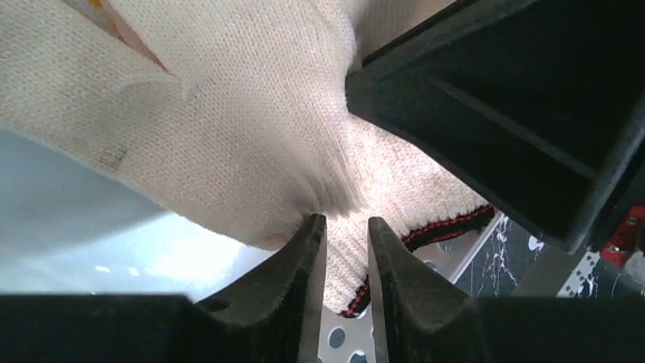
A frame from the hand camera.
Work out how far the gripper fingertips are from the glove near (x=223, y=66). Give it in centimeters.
6.6
